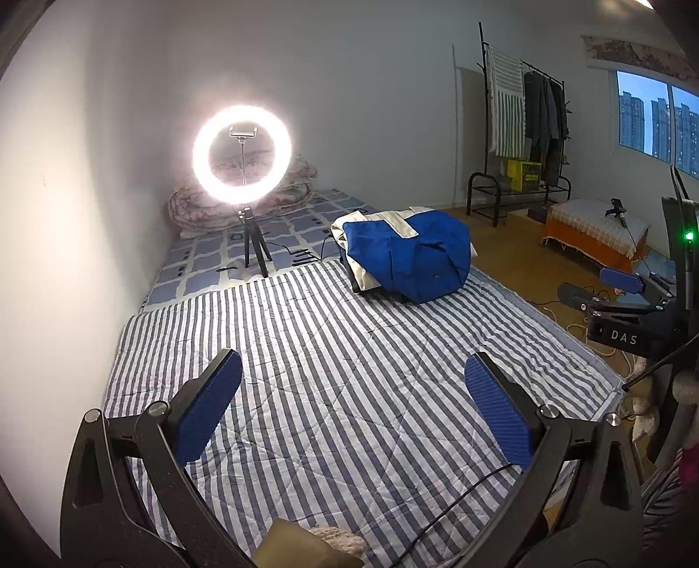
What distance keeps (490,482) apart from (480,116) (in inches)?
109.08

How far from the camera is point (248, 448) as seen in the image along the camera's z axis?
0.319 m

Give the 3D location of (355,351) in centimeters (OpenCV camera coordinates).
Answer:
(1.3, 13.6, 49.0)

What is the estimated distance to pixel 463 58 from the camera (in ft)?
5.535

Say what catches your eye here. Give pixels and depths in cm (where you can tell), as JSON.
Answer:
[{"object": "striped quilt", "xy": [306, 332], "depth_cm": 54.2}, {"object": "bundled blue garment", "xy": [415, 262], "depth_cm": 56.9}, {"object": "lit ring light", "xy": [203, 152]}]

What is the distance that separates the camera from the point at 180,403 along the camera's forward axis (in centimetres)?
7.0

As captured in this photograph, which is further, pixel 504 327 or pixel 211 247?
pixel 211 247

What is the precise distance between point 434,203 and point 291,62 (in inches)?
65.38

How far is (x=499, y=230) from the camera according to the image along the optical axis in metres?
1.878

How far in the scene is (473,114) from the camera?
2.001 meters

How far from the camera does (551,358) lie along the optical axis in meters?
0.390

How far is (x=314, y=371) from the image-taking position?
0.451m

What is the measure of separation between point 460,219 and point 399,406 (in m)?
2.040

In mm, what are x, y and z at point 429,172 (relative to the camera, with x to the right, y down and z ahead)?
(690, -897, 2116)

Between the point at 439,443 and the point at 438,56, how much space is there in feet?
8.413

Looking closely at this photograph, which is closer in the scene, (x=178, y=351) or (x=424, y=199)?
(x=178, y=351)

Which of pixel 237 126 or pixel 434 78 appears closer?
pixel 237 126

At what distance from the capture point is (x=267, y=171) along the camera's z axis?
2.140ft
